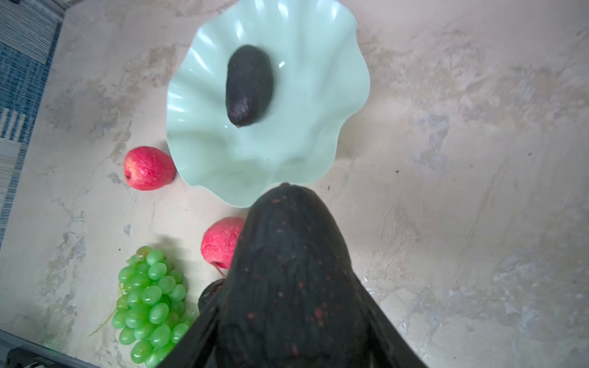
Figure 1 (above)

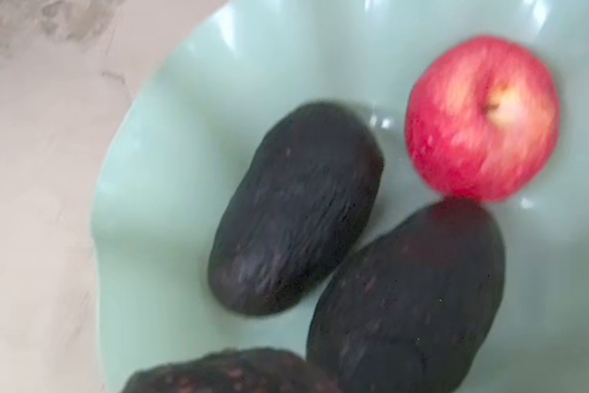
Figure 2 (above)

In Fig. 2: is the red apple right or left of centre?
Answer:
right
